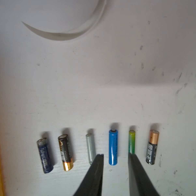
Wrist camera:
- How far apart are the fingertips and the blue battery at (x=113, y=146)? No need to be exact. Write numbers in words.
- seven centimetres
